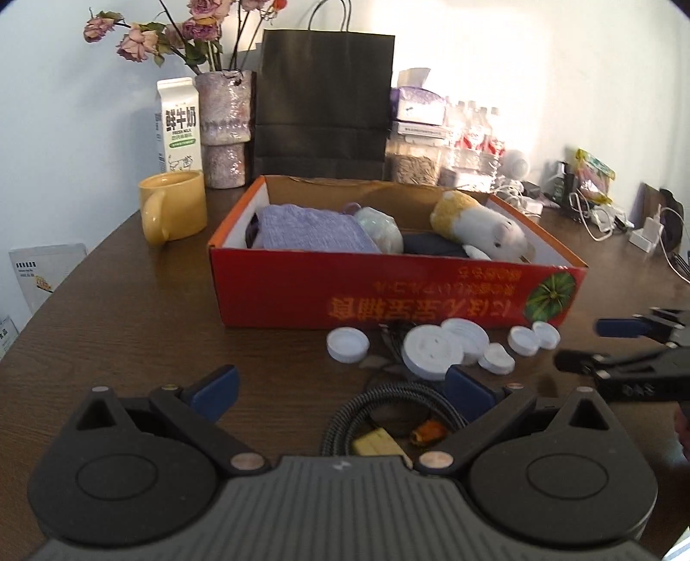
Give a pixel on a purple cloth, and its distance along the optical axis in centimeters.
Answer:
(311,229), 29.6 centimeters

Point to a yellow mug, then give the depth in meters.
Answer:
(173, 207), 0.354 meters

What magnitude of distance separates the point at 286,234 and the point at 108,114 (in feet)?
2.250

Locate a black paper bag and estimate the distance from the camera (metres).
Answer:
(324, 99), 0.525 metres

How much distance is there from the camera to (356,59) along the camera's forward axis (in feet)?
1.597

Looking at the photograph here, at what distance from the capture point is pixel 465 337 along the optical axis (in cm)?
23.2

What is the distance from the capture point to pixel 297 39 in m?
0.464

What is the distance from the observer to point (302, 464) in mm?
58

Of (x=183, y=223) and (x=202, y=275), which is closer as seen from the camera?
(x=202, y=275)

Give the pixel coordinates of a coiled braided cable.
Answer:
(371,406)

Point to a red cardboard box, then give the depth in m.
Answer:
(388, 294), 0.233 m

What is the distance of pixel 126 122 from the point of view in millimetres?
564

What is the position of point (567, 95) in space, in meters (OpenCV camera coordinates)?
(0.631, -0.540, 0.614)

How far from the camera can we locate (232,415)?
179 millimetres

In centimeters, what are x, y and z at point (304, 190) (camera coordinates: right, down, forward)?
(-4.9, -12.7, 40.8)

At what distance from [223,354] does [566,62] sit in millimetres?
1037

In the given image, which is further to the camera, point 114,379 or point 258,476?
point 114,379

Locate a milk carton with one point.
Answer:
(179, 125)

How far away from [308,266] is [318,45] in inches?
19.94

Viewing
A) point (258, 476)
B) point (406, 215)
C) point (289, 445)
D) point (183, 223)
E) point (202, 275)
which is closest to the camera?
point (258, 476)

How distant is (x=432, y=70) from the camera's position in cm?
49.0

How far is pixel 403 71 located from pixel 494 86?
24.9 centimetres

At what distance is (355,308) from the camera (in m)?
0.240
